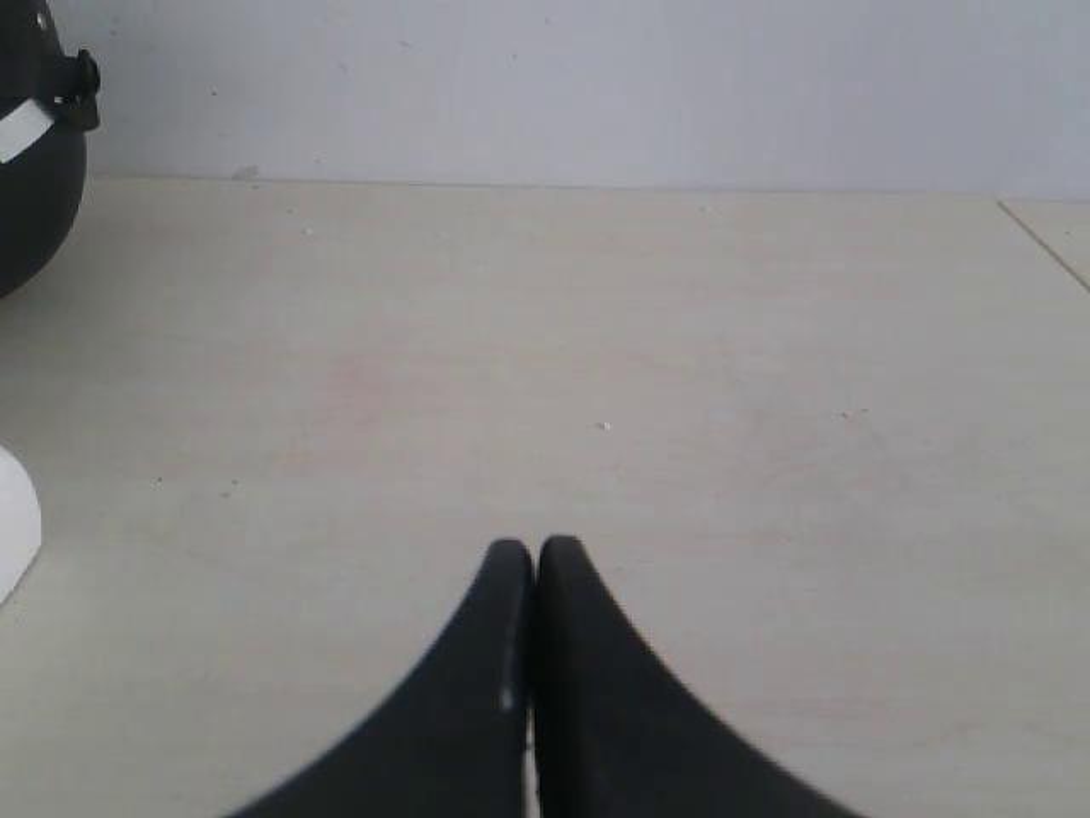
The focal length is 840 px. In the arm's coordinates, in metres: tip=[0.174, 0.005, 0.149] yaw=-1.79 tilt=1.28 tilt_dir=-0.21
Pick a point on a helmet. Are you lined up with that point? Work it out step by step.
Helmet: at (34, 171)
Where the gripper would land, going straight down: below the picture
Offset right in the picture: about -0.245 m
Offset up in the picture: about 0.312 m
Picture right, in the arm's axes = (cos(yaw), sin(yaw)) = (cos(-1.79), sin(-1.79)) = (-0.217, -0.976)
Picture up, in the arm's axes = (-sin(yaw), cos(yaw)) = (0.976, -0.217)
Move = offset right * picture right + offset up * picture up = -0.245 * (-0.217, -0.976) + 0.312 * (0.976, -0.217) = (0.358, 0.171) m
New position = tip + move = (0.174, 0.005) + (0.358, 0.171) = (0.532, 0.176) m
Distance to move = sqrt(0.358^2 + 0.171^2) = 0.397 m
Lined up (within 0.02 m)? 0.397 >= 0.02, so no
